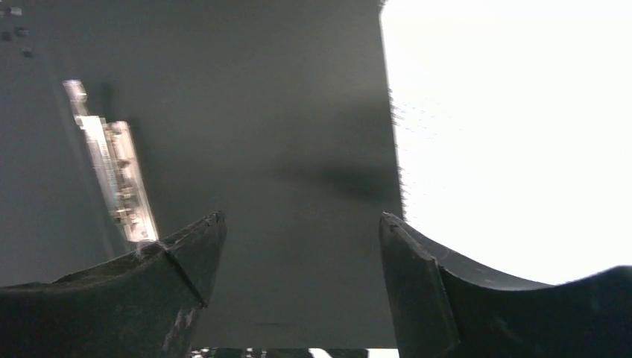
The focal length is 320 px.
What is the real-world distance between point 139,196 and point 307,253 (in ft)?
0.469

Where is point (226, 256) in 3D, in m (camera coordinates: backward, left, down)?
(-0.258, 0.072, 0.059)

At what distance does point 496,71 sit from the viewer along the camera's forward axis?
7.53 inches

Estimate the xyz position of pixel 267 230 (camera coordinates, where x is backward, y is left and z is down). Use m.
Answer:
(-0.245, 0.037, 0.036)

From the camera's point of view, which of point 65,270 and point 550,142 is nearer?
point 550,142

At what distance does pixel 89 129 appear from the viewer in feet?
0.833

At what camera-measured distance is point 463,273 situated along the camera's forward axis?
2.96 inches

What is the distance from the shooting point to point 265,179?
0.774 feet

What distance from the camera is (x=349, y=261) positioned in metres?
0.239

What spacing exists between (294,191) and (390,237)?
0.388 ft

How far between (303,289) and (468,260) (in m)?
0.182

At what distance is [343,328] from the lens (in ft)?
0.834

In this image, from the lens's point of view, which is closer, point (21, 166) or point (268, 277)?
point (268, 277)

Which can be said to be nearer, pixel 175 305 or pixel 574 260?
pixel 175 305

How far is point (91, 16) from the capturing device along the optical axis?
0.762 ft

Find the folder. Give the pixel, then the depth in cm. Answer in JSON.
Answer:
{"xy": [514, 134], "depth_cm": 19.7}

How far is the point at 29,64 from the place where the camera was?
0.824ft

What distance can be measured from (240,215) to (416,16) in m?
0.180
